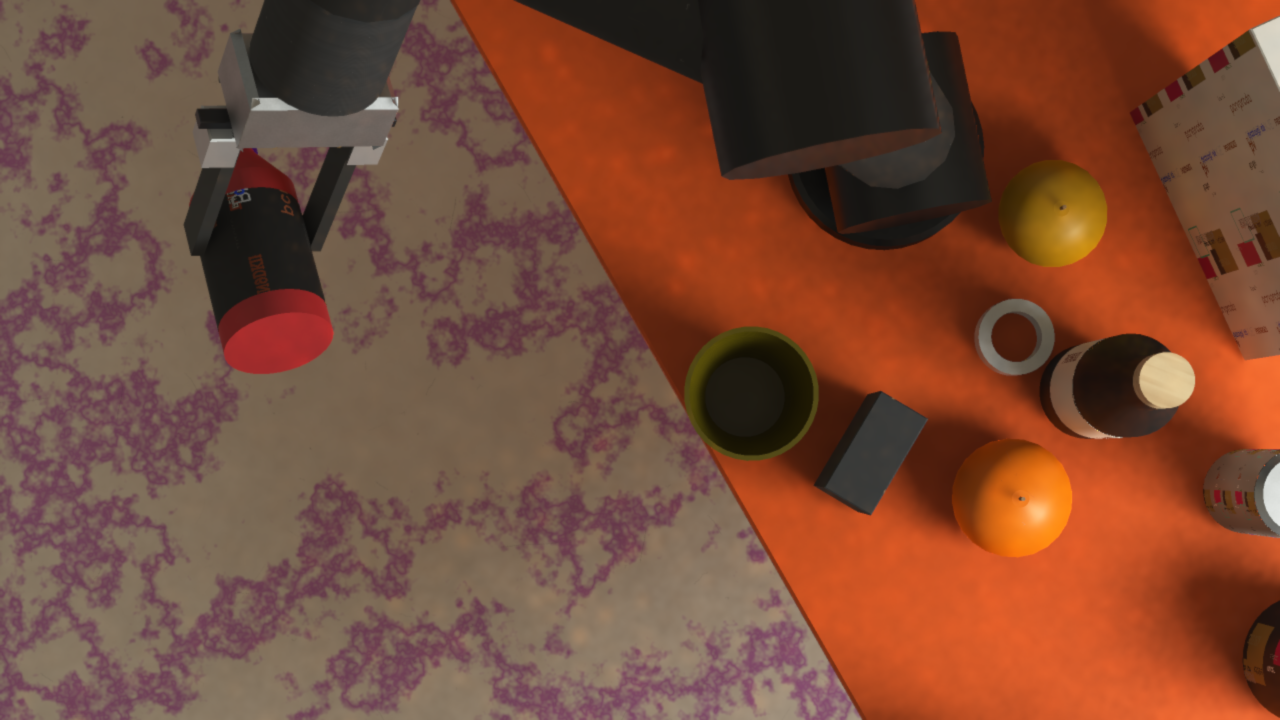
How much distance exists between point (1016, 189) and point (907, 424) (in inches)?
6.56

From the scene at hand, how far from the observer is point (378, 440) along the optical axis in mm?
2424

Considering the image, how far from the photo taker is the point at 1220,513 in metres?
1.485

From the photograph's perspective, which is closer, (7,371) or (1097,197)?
(1097,197)

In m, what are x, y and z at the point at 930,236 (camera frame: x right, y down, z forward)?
(0.182, -0.078, 1.507)

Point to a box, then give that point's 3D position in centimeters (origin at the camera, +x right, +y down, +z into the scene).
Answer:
(870, 452), at (13.8, 5.5, 143.4)

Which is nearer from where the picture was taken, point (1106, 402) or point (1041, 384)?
point (1106, 402)

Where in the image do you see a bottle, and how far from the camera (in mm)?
(264,273), 1269 mm

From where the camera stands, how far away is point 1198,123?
4.564 feet

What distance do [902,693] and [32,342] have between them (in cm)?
122.3

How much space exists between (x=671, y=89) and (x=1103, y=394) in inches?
13.88

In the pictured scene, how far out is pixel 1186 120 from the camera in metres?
1.412

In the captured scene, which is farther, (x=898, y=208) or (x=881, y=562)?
(x=881, y=562)

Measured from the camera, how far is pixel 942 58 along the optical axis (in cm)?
139.4

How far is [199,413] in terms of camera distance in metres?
2.425

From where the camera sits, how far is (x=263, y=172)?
4.283ft

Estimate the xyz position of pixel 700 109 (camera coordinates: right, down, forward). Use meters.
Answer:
(0.039, -0.160, 1.529)

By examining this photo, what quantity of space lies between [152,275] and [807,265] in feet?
3.567

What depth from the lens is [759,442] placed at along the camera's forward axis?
4.862 feet
